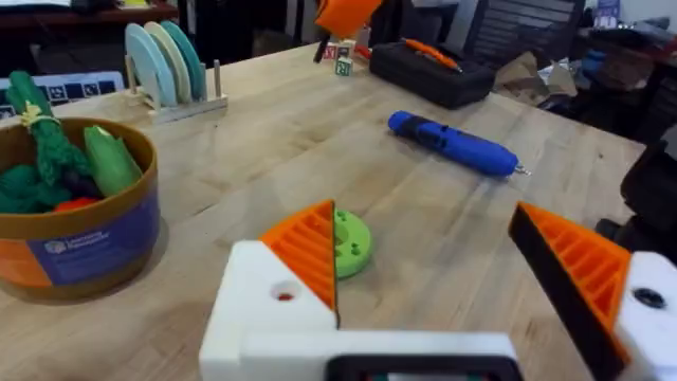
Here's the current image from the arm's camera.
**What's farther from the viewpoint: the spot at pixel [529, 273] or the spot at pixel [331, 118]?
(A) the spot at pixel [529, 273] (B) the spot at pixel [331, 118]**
(B) the spot at pixel [331, 118]

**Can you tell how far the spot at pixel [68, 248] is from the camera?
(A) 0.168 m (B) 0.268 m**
(B) 0.268 m

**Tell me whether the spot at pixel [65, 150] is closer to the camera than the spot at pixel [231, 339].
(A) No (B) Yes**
(A) No

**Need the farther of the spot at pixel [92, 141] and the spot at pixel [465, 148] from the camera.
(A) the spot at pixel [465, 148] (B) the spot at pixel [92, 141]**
(A) the spot at pixel [465, 148]

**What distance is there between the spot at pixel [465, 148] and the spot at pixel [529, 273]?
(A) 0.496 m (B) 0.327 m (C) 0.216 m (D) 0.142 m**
(C) 0.216 m

